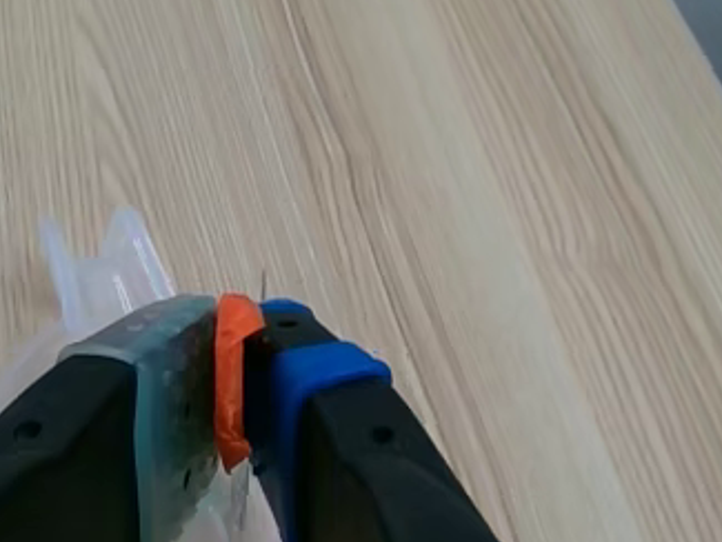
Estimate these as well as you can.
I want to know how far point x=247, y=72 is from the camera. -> From the lens, point x=247, y=72 is about 39.0 cm away.
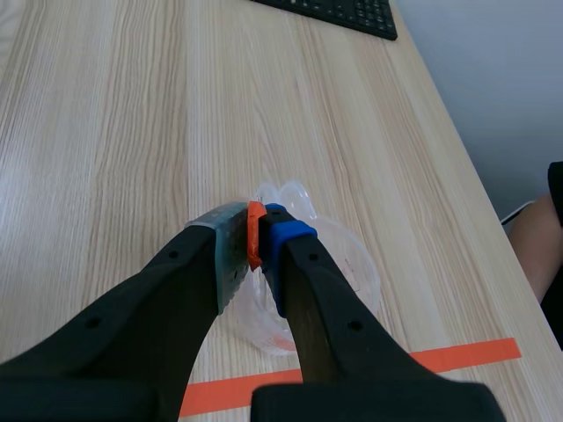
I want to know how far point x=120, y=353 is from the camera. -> From the lens, point x=120, y=353 is about 6.2 cm away.
